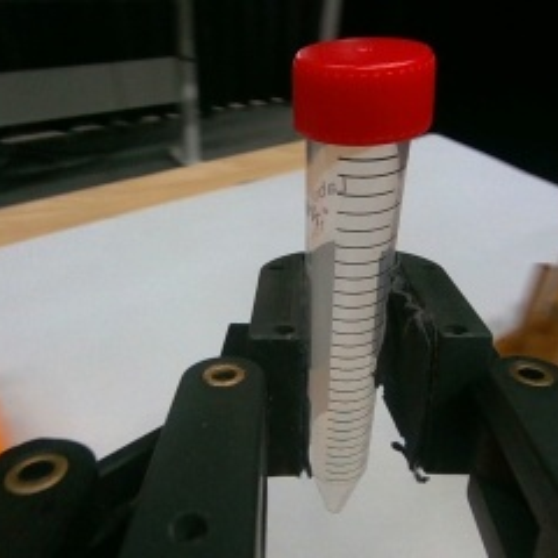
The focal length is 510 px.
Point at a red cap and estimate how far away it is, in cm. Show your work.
Location: (363, 77)
Opposite edges: (294, 91), (433, 91)
Size in the image = 433 - 294 = 139 px
Physical size ≈ 1.7 cm
Depth = focal length × physical size / size in the image = 510 × 1.7 / 139 = 6.2 cm
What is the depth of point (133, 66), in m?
1.650
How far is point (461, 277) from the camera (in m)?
0.376
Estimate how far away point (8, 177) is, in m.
1.741
